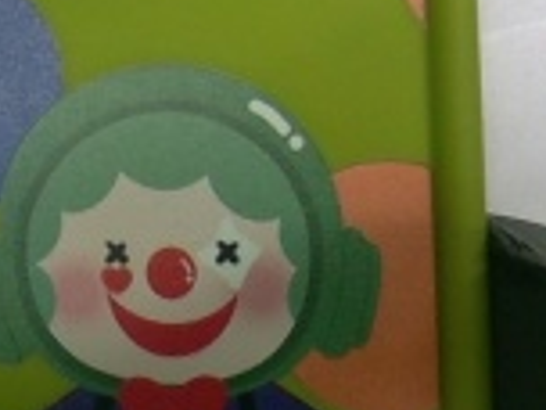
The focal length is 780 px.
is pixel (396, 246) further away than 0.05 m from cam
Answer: Yes.
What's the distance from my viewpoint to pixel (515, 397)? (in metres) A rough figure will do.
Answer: I'd estimate 0.09 m.
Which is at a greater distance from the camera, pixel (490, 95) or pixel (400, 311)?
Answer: I'd go with pixel (490, 95).
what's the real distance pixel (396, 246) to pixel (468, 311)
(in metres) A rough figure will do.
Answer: approx 0.01 m
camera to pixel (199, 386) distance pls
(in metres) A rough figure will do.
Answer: That's 0.08 m.
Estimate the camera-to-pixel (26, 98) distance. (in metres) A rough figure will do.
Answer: About 0.08 m from the camera.
